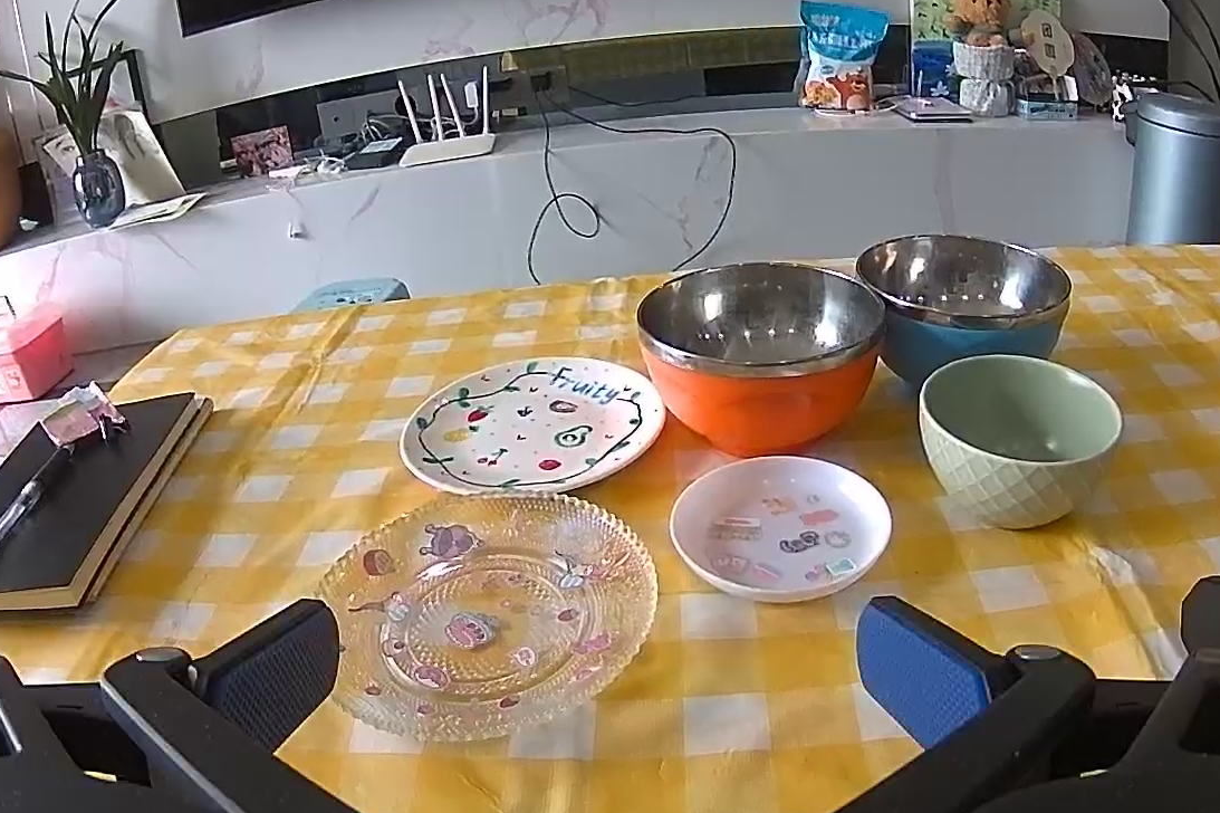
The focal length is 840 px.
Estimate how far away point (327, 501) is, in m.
0.445
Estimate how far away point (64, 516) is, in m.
0.414
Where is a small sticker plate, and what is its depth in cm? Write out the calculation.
Position in the image: (780, 526)
Edge pixels: (669, 529), (891, 529)
Apparent size = 891 - 669 = 222 px
True size ≈ 10.1 cm
Depth = focal length * true size / apparent size = 840 * 10.1 / 222 = 38.2 cm
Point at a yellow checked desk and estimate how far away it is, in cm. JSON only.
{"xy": [1208, 390], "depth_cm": 43.1}
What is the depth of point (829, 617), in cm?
32.9
